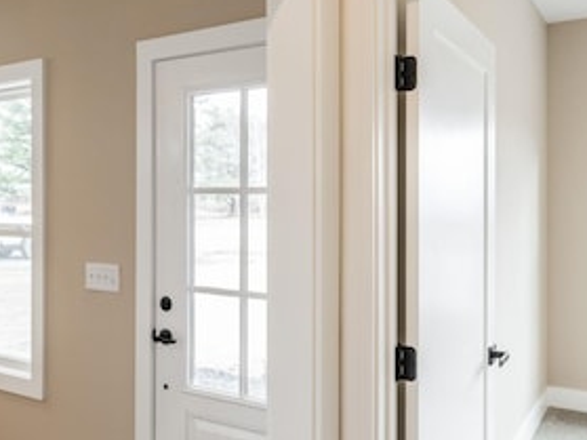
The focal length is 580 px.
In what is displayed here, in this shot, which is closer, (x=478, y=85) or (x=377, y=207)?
(x=377, y=207)

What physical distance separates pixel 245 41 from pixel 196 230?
2.51ft

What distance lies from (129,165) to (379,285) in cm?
150

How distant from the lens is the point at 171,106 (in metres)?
2.39

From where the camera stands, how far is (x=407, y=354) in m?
1.45

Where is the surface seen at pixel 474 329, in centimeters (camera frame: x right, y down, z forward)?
(60, 36, 188)

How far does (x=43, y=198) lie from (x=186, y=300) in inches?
37.5

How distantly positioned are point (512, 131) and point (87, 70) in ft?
7.25

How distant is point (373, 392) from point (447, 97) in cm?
85

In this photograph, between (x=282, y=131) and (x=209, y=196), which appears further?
(x=209, y=196)

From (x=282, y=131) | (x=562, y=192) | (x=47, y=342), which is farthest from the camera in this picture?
(x=562, y=192)

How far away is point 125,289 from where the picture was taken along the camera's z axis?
254 cm

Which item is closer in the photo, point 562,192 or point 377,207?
point 377,207

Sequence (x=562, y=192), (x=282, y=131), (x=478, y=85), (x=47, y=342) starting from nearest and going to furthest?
(x=282, y=131) < (x=478, y=85) < (x=47, y=342) < (x=562, y=192)

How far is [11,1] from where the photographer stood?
2.92 metres

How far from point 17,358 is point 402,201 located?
2407mm

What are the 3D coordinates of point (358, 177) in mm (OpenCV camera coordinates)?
(161, -101, 1384)

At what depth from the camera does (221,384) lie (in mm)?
2309

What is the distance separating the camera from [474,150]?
1897mm

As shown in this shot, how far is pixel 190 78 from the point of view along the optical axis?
7.65 ft

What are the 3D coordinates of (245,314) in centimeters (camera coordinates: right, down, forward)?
(-18, 37, 226)

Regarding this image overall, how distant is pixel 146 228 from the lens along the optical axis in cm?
244

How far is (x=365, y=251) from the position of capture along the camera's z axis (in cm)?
138
